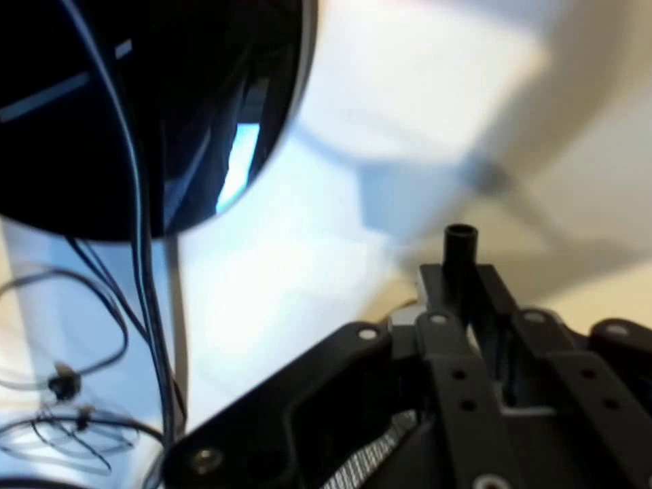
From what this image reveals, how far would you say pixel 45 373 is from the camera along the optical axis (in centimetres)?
34.1

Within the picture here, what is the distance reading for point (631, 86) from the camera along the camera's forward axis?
0.566 ft

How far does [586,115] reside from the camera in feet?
0.595

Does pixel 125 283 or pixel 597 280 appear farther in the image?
pixel 125 283

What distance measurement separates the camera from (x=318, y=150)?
0.212 m

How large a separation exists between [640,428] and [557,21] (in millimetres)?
142

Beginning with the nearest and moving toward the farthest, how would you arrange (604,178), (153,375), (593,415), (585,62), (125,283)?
(593,415), (585,62), (604,178), (125,283), (153,375)

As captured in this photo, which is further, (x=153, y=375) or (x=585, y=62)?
(x=153, y=375)

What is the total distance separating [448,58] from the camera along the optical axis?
18.0 cm

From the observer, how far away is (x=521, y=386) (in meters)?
0.120

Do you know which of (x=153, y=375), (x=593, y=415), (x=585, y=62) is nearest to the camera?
(x=593, y=415)

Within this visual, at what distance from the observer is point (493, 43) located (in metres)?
0.174

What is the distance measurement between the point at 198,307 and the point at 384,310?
0.333 ft

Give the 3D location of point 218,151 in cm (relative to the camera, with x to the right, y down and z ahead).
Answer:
(-4.5, -3.9, 21.3)

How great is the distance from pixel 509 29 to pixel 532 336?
112mm

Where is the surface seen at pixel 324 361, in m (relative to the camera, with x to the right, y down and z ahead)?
(0.000, 0.026, 0.112)

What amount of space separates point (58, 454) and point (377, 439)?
372 mm

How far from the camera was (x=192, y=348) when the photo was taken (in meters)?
0.300

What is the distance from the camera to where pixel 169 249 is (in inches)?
10.17

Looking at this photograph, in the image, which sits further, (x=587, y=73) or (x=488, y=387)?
(x=587, y=73)

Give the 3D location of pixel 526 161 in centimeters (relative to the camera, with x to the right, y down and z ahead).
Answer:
(8.1, -3.4, 19.6)

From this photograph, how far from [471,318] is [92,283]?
0.211m
